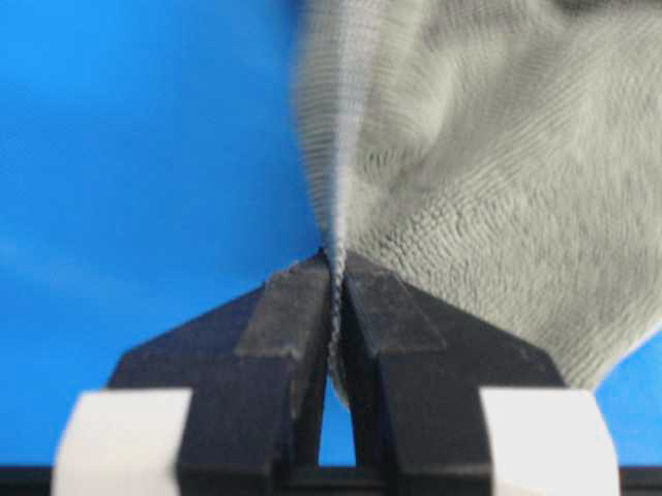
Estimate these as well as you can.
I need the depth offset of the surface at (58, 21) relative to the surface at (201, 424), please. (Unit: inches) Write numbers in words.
five inches
